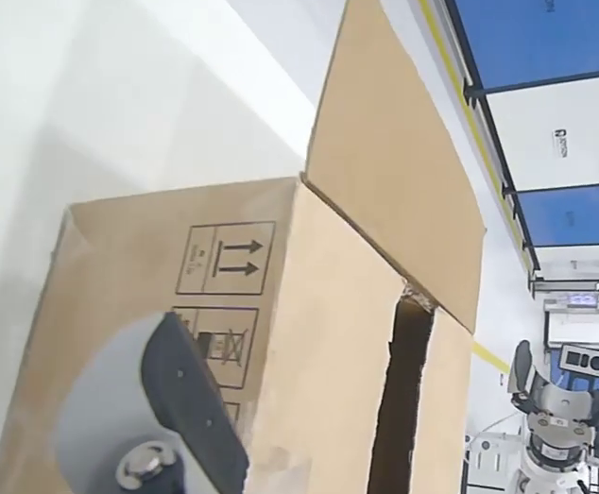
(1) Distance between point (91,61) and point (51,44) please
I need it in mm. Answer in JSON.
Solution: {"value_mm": 23}
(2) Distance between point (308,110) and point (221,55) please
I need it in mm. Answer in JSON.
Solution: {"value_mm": 117}
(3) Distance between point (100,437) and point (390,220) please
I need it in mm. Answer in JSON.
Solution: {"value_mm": 198}
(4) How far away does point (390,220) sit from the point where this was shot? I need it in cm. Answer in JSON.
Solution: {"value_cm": 25.8}
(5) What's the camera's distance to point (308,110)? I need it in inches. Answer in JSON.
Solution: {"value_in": 19.7}
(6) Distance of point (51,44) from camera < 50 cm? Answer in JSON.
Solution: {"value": true}
